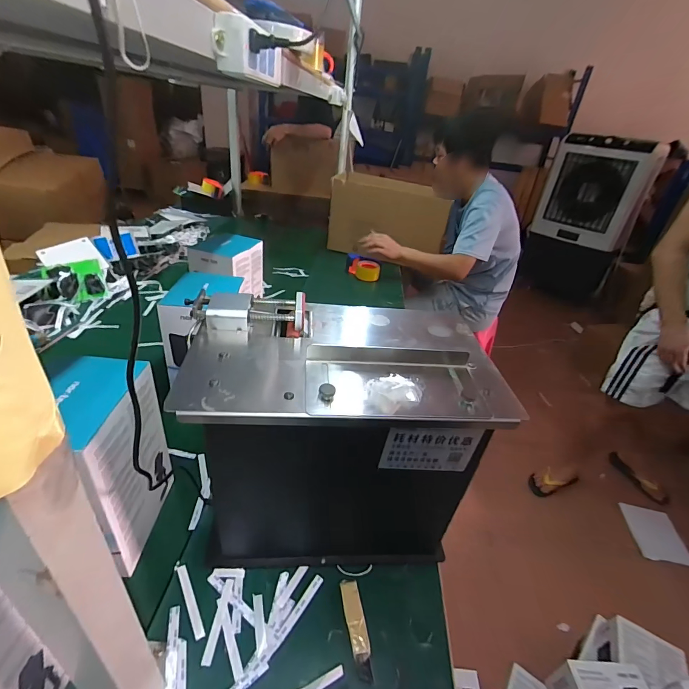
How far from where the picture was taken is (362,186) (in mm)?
1474

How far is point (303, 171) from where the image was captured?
2.24m

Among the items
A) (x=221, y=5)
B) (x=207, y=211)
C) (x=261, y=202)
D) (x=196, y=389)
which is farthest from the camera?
(x=261, y=202)

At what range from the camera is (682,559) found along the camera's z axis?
1720 mm

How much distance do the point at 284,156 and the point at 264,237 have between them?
1.835ft

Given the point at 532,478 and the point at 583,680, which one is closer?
the point at 583,680

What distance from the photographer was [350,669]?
0.41 metres

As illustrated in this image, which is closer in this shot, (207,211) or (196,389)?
(196,389)

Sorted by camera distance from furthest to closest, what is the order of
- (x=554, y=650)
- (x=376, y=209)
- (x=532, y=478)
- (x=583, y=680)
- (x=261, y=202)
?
(x=261, y=202)
(x=532, y=478)
(x=376, y=209)
(x=554, y=650)
(x=583, y=680)

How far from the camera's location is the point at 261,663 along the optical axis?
0.41 m

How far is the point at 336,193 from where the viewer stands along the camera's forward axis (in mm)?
1529

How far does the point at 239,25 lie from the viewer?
1.258 feet

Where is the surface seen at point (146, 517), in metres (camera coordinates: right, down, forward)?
(-0.273, 0.239, 0.512)

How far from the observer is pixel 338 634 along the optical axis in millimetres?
440

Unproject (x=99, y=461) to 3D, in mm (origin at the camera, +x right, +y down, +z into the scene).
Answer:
(-249, 118, 376)

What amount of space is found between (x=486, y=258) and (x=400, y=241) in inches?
14.21

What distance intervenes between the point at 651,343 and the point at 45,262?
5.963ft

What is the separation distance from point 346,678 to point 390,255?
118.7 centimetres

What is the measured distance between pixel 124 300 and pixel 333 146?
156.7cm

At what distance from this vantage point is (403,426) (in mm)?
371

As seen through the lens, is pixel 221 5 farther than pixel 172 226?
No

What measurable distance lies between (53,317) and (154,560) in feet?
2.36

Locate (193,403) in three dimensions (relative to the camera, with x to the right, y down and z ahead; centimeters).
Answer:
(-13.4, 5.2, 32.8)
